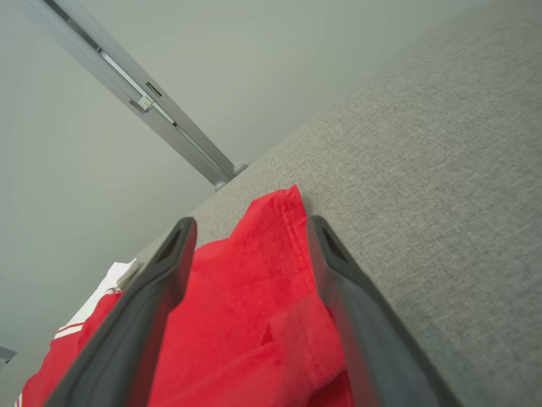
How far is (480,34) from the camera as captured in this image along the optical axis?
0.820 feet

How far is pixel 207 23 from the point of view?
0.48m

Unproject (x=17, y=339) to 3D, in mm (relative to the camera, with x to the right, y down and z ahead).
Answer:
(-788, 426, 765)

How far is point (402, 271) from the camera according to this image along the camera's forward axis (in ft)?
0.50

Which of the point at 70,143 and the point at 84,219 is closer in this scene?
the point at 70,143

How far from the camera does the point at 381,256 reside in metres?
0.16

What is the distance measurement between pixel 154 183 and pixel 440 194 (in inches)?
22.95

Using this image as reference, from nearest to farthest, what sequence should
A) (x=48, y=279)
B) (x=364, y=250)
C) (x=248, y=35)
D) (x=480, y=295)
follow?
1. (x=480, y=295)
2. (x=364, y=250)
3. (x=248, y=35)
4. (x=48, y=279)

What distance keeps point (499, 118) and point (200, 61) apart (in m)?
0.49

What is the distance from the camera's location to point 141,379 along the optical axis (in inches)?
2.39

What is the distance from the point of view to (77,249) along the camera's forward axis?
25.86 inches

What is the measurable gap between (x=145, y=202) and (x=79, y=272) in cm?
28.9

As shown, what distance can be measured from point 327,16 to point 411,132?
0.43 m

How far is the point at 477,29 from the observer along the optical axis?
0.845 ft

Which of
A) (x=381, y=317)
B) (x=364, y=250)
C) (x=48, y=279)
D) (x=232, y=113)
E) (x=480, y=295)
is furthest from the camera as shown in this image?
(x=48, y=279)

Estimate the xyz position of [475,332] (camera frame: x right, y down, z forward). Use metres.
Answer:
(0.084, 0.053, 0.120)

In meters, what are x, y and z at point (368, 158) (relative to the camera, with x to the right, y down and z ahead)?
(0.075, -0.035, 0.222)

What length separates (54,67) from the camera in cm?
45.6

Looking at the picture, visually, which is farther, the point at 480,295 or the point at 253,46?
the point at 253,46

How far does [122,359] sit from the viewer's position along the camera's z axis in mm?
57

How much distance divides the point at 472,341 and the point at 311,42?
562 mm

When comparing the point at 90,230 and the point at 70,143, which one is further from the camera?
the point at 90,230

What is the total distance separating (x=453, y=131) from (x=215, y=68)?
460 millimetres
